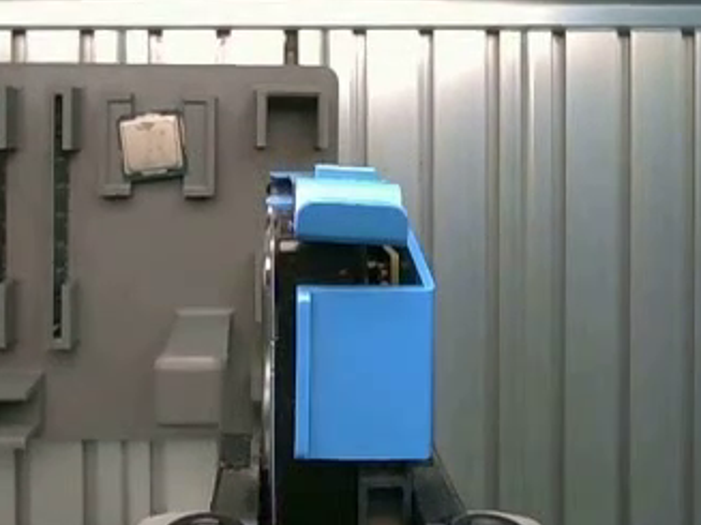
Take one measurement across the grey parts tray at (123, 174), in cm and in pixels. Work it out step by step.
Real size ≈ 21.7 cm
Edges: (155, 437), (158, 64)
Size in the image = √((158 - 155)² + (437 - 64)²) = 373 px
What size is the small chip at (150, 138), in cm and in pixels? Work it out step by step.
Real size ≈ 3.6 cm
Edges: (149, 114), (154, 178)
Size in the image = √((154 - 149)² + (178 - 114)²) = 64 px
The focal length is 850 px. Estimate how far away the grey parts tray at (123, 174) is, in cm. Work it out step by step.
Depth = focal length · real size / size in the image = 850 · 21.7 / 373 = 49.5 cm
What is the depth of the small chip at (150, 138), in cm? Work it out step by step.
Depth = focal length · real size / size in the image = 850 · 3.6 / 64 = 47.8 cm
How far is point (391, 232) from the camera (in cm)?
12.7
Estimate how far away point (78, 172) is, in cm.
48.7
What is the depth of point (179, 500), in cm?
49.9
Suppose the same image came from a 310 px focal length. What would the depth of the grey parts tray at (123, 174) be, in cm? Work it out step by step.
Depth = focal length · real size / size in the image = 310 · 21.7 / 373 = 18.0 cm
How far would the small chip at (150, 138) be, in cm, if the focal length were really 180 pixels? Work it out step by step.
Depth = focal length · real size / size in the image = 180 · 3.6 / 64 = 10.1 cm
